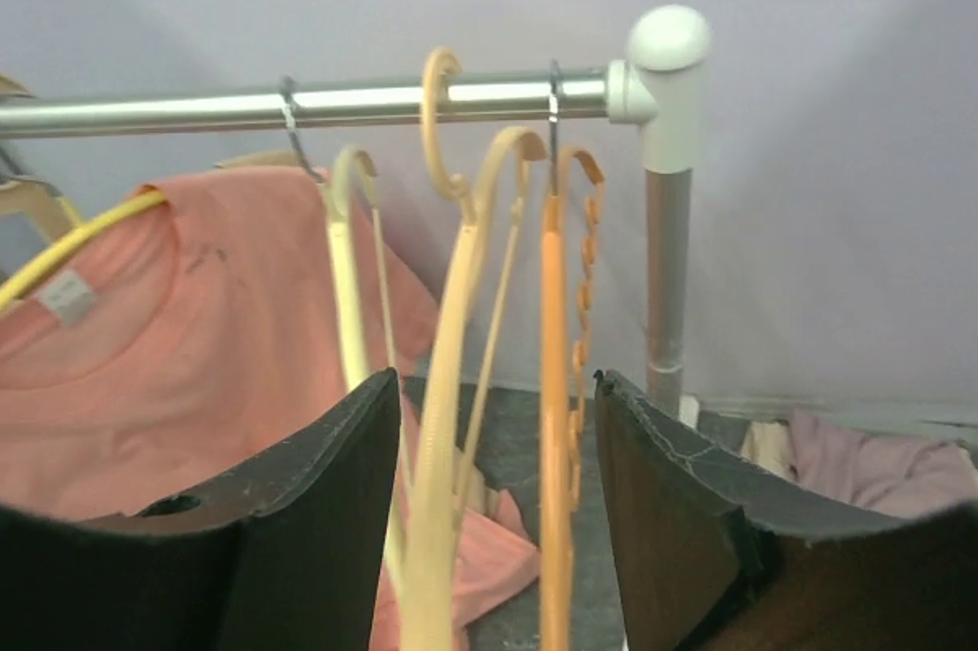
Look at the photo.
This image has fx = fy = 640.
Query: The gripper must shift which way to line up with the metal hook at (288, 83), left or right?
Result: left
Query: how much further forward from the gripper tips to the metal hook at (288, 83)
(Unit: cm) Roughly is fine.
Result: roughly 18 centimeters
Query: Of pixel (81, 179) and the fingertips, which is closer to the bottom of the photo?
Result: the fingertips
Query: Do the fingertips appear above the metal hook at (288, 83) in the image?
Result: no
